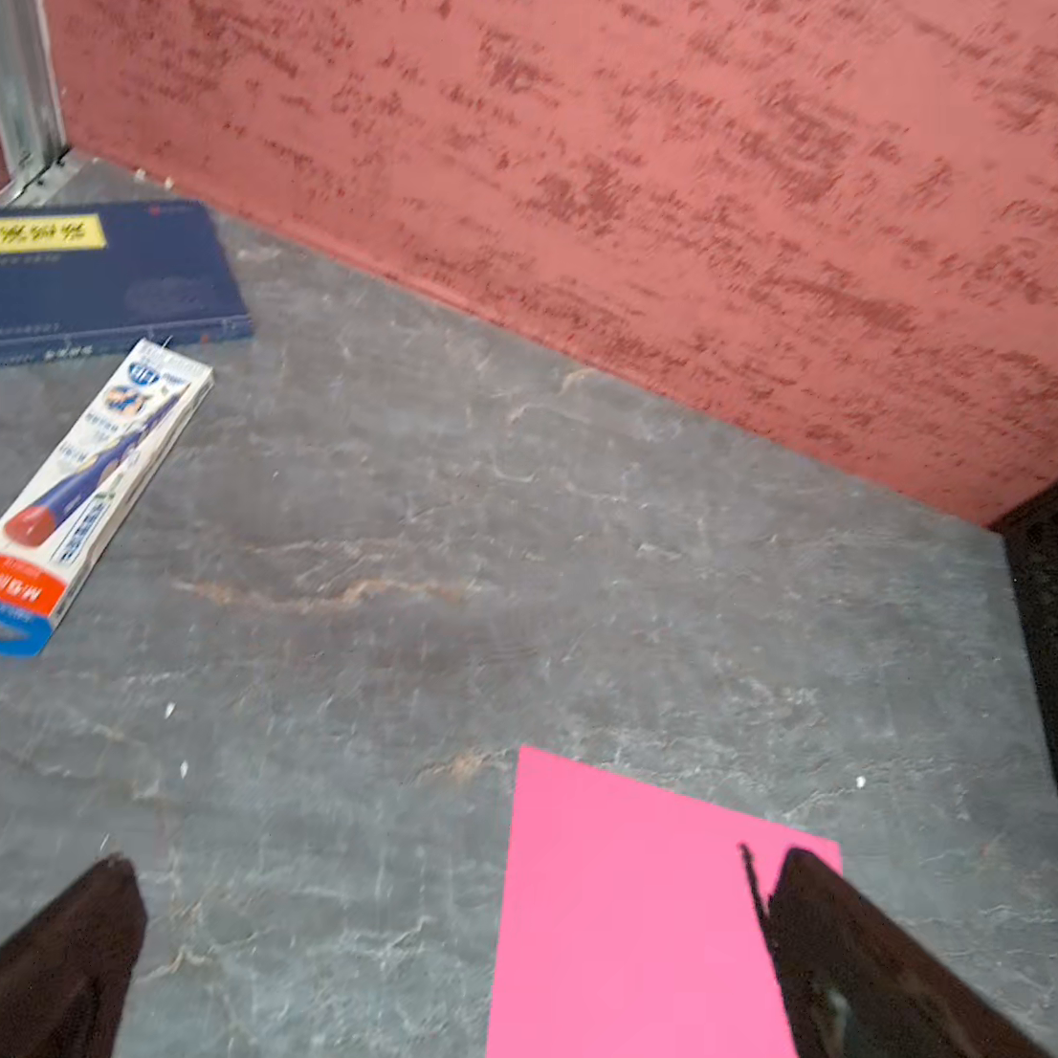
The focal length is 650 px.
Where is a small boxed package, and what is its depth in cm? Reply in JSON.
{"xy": [16, 584], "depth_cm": 31.7}
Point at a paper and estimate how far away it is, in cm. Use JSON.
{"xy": [635, 990], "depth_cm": 31.9}
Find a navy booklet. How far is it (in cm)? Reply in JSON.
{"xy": [61, 280], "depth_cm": 43.1}
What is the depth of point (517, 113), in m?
0.453
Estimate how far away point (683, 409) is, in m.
0.570
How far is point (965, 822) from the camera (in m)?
0.431
